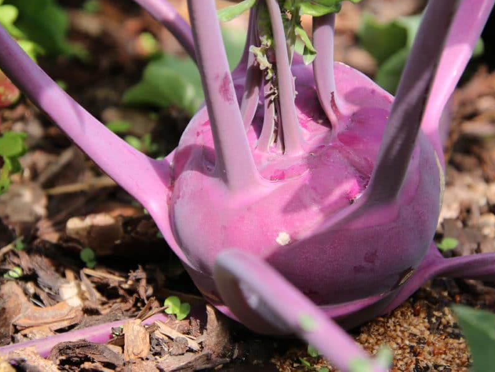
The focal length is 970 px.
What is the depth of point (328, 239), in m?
0.275
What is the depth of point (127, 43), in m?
0.510
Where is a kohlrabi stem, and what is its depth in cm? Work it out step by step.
Location: (251, 73)
Edge pixels: (247, 129), (256, 4)
Apparent size = √((256 − 247)² + (129 − 4)²) = 125 px
Real size ≈ 3.7 cm
Depth = focal length × real size ÷ apparent size = 970 × 3.7 ÷ 125 = 28.7 cm
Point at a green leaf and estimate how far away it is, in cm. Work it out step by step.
Location: (178, 79)
Edge pixels: (126, 104), (245, 39)
Apparent size = √((245 − 126)² + (104 − 39)²) = 136 px
Real size ≈ 6.0 cm
Depth = focal length × real size ÷ apparent size = 970 × 6.0 ÷ 136 = 42.8 cm
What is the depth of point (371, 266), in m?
0.278
